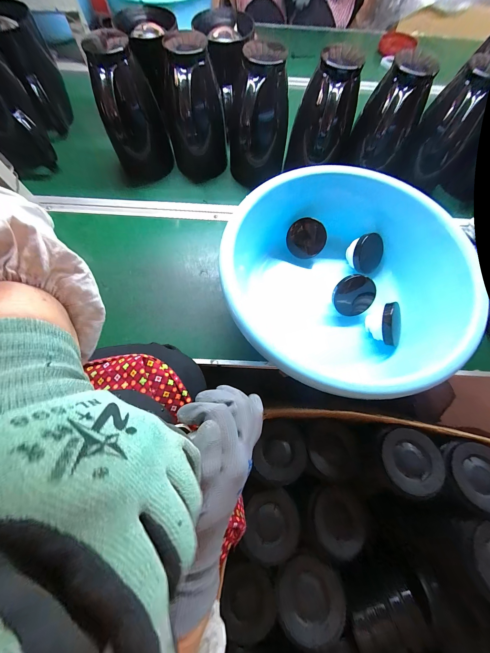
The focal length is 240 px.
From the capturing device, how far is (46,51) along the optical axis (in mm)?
560

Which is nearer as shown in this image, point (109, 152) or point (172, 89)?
point (172, 89)

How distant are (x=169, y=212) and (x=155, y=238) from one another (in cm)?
7.2

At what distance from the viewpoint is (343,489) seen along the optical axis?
0.481 metres

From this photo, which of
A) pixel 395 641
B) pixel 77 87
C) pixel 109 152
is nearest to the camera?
pixel 395 641

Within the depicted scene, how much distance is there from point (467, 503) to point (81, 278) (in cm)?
67.6

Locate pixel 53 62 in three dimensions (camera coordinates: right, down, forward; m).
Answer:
(-0.480, -0.662, 0.595)

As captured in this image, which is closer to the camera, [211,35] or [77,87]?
[211,35]

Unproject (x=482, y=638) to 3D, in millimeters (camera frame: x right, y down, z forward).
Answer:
(434, 571, 435)

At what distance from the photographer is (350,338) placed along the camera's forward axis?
45.0 centimetres

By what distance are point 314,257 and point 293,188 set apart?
0.141m

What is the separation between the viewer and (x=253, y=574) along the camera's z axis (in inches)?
17.86

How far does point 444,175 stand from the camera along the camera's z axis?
541 mm

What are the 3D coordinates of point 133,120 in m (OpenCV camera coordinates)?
(-0.244, -0.451, 0.521)

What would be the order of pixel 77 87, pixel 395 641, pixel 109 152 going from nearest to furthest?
pixel 395 641, pixel 109 152, pixel 77 87

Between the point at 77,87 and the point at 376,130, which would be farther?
the point at 77,87

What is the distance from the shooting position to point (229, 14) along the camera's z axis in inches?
18.42

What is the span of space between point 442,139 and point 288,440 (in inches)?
25.96

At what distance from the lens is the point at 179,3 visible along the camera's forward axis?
1.877 feet

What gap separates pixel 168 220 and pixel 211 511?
0.543m

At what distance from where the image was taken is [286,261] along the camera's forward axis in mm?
512

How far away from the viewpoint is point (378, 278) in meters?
0.489

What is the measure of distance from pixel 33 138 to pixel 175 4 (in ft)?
1.555
